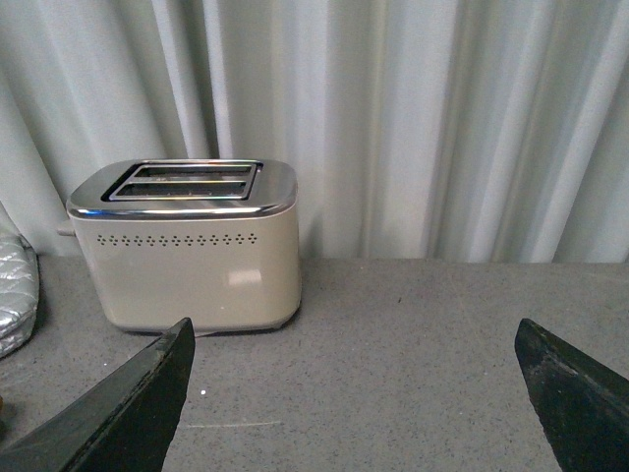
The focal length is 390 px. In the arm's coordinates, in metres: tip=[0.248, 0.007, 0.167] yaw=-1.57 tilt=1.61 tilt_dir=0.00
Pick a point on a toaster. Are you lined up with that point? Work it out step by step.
Toaster: at (191, 238)
Spot straight below the gripper: below the image
Error right in the image ≈ -0.141 m
Error up in the image ≈ 0.283 m
Image right, in the arm's axes = (cos(yaw), sin(yaw)) = (cos(-1.57), sin(-1.57)) = (0.001, -1.000)
Image up, in the arm's axes = (-sin(yaw), cos(yaw)) = (1.000, 0.001)
Move = error right · image right + error up · image up = -0.141 · (0.001, -1.000) + 0.283 · (1.000, 0.001) = (0.283, 0.141) m
Goal = tip + move = (0.248, 0.007) + (0.283, 0.141) = (0.531, 0.148) m
Length of the move = √(0.283² + 0.141²) = 0.316 m
Lined up (within 0.02 m)? 0.316 ≥ 0.02, so no
